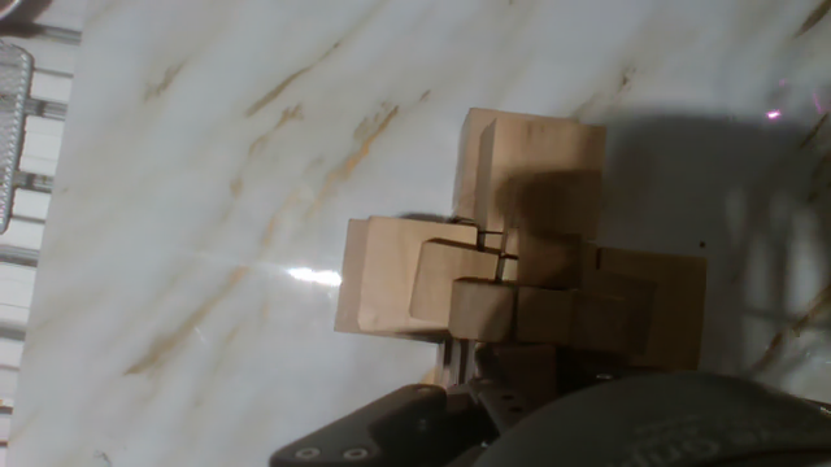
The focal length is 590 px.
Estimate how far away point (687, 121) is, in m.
0.369
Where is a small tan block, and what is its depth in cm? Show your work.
Pixel: (483, 299)
Endpoints: (450, 307), (512, 314)
Apparent size = √((512 − 450)² + (314 − 307)²) = 62 px
True size ≈ 2.2 cm
Distance from the camera = focal length × true size / apparent size = 590 × 2.2 / 62 = 20.9 cm
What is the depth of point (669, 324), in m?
0.257
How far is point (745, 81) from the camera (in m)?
0.370
